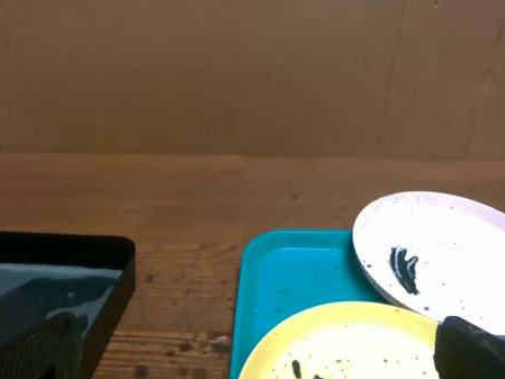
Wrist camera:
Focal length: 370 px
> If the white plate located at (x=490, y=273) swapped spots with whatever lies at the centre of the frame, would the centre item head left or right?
right
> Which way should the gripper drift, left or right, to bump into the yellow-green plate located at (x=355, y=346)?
right
